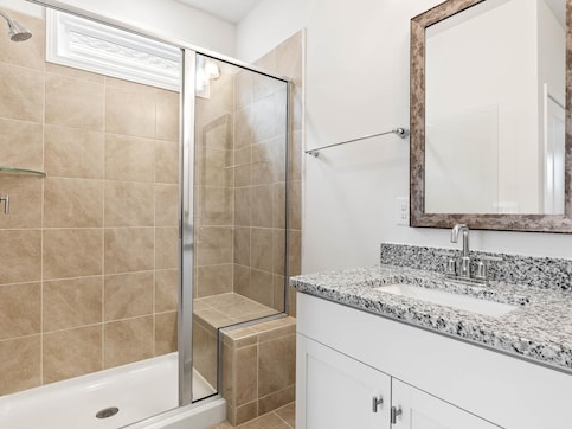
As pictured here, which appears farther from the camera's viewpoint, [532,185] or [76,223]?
[76,223]

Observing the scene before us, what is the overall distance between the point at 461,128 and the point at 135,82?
199 cm

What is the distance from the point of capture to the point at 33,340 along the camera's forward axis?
195 centimetres

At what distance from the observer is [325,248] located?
1.82m

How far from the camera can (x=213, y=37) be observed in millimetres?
2566

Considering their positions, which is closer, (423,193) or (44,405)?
(423,193)

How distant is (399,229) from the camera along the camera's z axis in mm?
1413

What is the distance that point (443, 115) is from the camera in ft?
4.14

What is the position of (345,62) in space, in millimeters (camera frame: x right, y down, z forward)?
(308, -780, 1690)

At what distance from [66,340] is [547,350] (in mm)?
2335

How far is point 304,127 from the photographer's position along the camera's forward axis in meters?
1.97

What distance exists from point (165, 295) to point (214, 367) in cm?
78

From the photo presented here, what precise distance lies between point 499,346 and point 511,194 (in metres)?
0.64

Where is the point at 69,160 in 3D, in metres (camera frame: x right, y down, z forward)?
(-1.26, -0.32, 2.04)

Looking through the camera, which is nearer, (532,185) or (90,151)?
(532,185)

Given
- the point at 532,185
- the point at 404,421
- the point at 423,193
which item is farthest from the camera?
the point at 423,193

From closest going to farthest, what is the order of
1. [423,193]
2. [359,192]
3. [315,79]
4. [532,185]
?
[532,185]
[423,193]
[359,192]
[315,79]

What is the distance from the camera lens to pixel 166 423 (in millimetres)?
1569

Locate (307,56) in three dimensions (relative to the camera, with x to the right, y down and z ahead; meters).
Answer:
(0.13, -0.93, 1.95)

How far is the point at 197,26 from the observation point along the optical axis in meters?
2.49

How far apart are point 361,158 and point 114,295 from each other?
175 cm

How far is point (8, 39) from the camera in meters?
1.85

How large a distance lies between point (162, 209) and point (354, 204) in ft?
4.45
